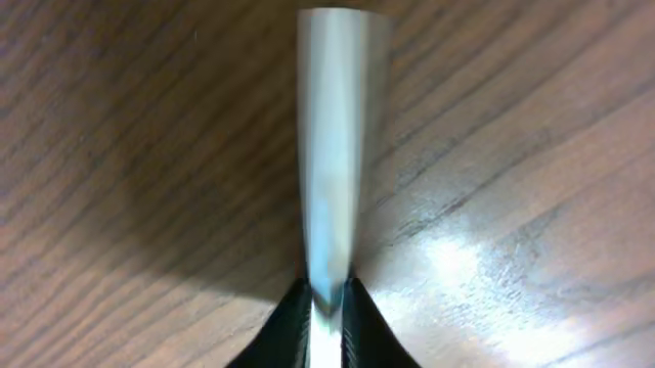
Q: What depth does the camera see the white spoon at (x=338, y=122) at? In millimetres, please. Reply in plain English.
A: From the look of it, the white spoon at (x=338, y=122) is 78 millimeters from the camera.
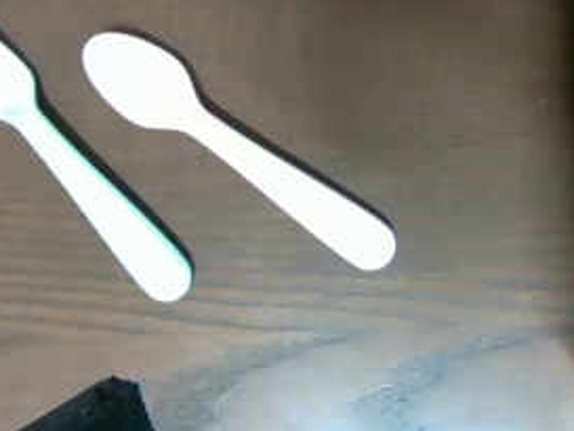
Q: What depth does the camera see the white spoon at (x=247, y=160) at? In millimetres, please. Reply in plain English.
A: From the look of it, the white spoon at (x=247, y=160) is 307 millimeters from the camera.
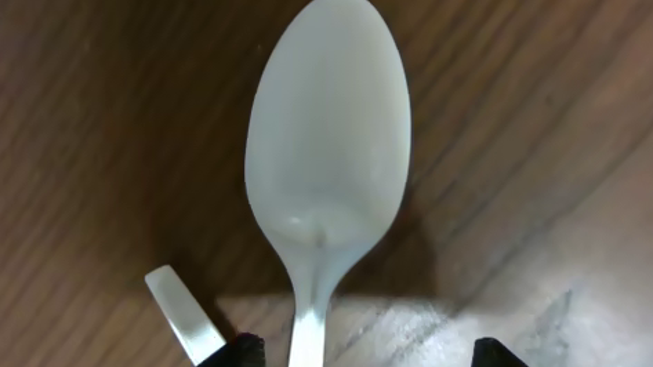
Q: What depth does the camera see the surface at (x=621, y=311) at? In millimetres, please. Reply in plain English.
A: From the look of it, the surface at (x=621, y=311) is 104 millimeters from the camera.
